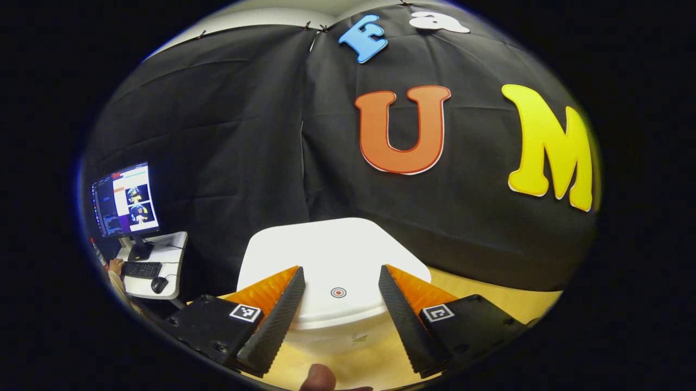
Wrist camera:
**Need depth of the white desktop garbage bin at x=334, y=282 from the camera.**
151 mm.

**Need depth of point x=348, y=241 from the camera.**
222 mm.

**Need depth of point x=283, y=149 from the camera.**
640 mm.

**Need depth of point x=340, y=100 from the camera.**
526 mm.

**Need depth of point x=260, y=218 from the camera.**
675 mm.

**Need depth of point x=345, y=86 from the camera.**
508 mm.

